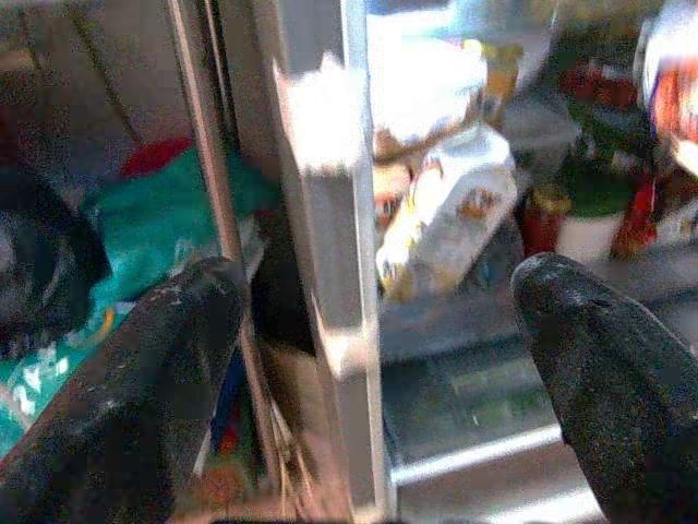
Operator: Pixel column 417, row 20 or pixel column 560, row 294: which one is farther away from the camera?
A) pixel column 560, row 294
B) pixel column 417, row 20
Robot: B
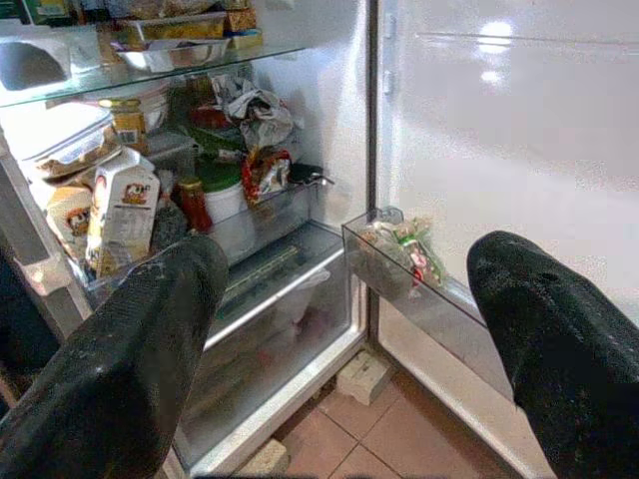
Operator: Pixel column 220, row 288 or pixel column 155, row 435: which one is farther away from the camera?
A) pixel column 155, row 435
B) pixel column 220, row 288
Robot: B
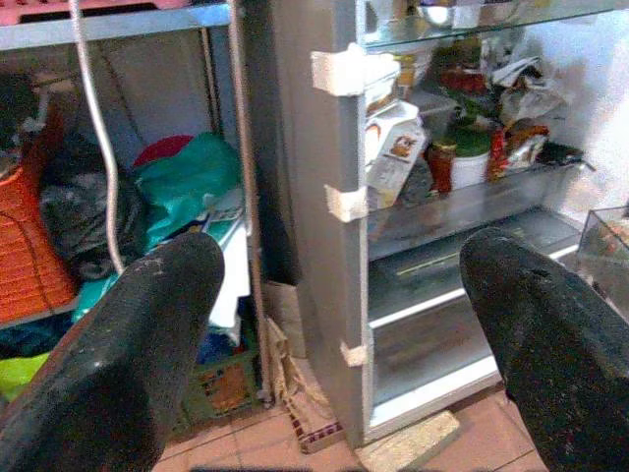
Operator: Pixel column 359, row 76 or pixel column 612, row 269: which one is farther away from the camera?
A) pixel column 359, row 76
B) pixel column 612, row 269
Robot: B
